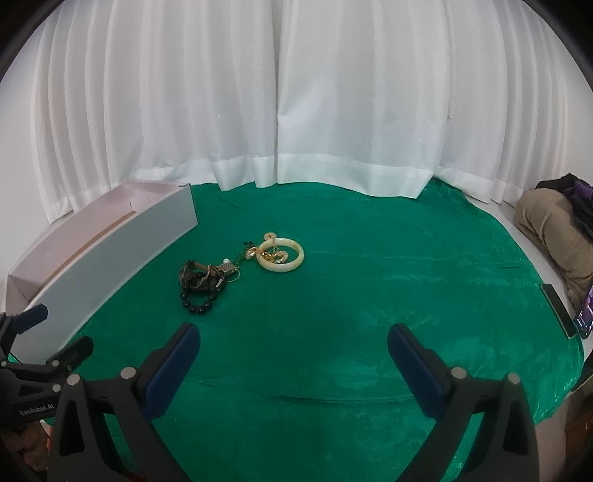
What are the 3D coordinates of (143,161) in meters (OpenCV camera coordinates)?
(-0.528, -0.328, 0.610)

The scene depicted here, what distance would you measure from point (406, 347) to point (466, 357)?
8.86 inches

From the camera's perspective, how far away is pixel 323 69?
0.448 meters

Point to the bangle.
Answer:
(297, 260)

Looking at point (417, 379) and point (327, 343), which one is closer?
point (417, 379)

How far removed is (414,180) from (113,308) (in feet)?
2.444

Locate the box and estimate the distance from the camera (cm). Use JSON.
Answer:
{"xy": [111, 252], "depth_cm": 28.7}

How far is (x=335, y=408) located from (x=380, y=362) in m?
0.074

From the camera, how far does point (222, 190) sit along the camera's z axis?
61.8 cm

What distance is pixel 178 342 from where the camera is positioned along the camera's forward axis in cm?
8.2

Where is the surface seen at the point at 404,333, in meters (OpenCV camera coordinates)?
(0.050, 0.035, 0.091)

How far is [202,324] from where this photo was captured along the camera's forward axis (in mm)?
268

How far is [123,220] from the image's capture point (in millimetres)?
511

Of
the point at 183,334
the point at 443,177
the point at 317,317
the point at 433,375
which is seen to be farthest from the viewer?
the point at 443,177

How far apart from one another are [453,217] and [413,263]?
0.267m

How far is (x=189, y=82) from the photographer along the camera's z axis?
1.521 feet

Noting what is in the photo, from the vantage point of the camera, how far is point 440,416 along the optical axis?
48 millimetres

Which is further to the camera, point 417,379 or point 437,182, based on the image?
point 437,182

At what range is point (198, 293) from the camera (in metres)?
0.304

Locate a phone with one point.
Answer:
[586,315]
